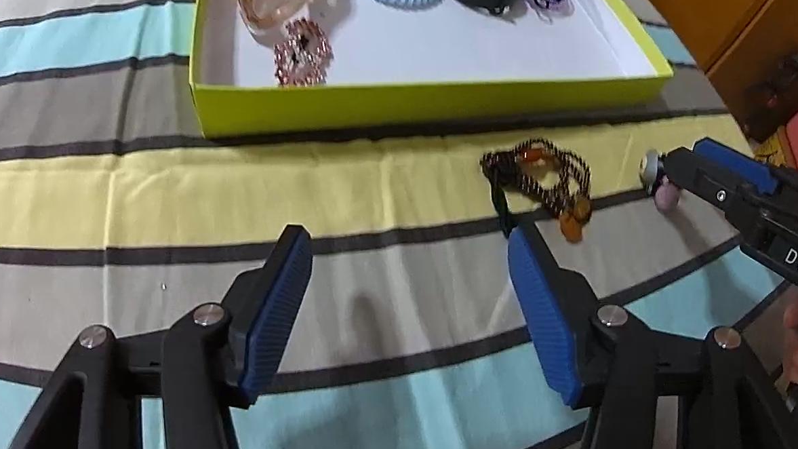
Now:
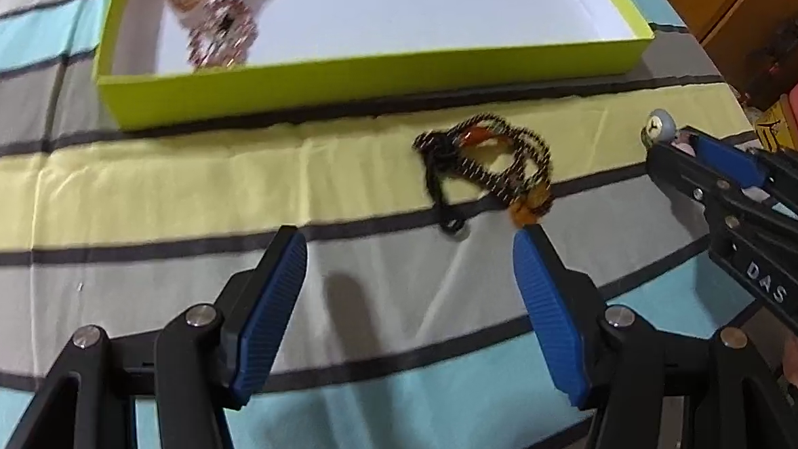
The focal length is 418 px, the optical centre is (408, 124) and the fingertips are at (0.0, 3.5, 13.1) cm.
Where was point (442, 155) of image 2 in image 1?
[505, 171]
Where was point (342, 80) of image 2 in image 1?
[413, 102]
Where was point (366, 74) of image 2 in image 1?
[434, 98]
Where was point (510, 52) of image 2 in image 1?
[552, 85]
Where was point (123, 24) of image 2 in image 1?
[204, 34]
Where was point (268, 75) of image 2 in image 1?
[348, 94]
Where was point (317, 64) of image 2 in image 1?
[392, 87]
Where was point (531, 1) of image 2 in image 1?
[566, 39]
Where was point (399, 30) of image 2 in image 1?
[457, 60]
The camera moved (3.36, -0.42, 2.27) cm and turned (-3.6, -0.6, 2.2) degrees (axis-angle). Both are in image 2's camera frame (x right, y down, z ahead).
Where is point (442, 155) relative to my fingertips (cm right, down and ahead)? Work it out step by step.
In image 1: (505, 171)
Lens distortion: small
With the camera's turn undone = (505, 171) rotated by (3.6, 0.6, -2.2) degrees = (510, 141)
Parallax in x = 510 - 442 = 68 px
Pixels from centre = 510 - 408 = 102 px
Depth = (focal length * move right - pixels from centre * move ahead) / parallax = (418 * 3.36 - 102 * 2.27) / 68 = (1404.48 - 231.54) / 68 = 1172.94 / 68 = 17.2 cm
Right of the camera = (x - centre x) * depth / focal length = (442 - 408) * 17.2 / 418 = 1.4 cm
Down from the camera = (y - centre y) * depth / focal length = (155 - 124) * 17.2 / 418 = 1.3 cm
From the fingertips = (right, down, depth) - fingertips = (1.4, 1.3, 17.2) - (0.0, 3.5, 13.1) = (1.4, -2.2, 4.1) cm
Between the fingers? no
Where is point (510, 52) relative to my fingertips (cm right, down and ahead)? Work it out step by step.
In image 1: (552, 85)
Lens distortion: too large to triangulate
Depth by eye ~ 17.6 cm
Right of the camera = (x - centre x) * depth / focal length = (510 - 408) * 17.6 / 418 = 4.3 cm
Down from the camera = (y - centre y) * depth / focal length = (52 - 124) * 17.6 / 418 = -3.0 cm
From the fingertips = (right, down, depth) - fingertips = (4.3, -3.0, 17.6) - (0.0, 3.5, 13.1) = (4.3, -6.5, 4.5) cm
Between the fingers? no
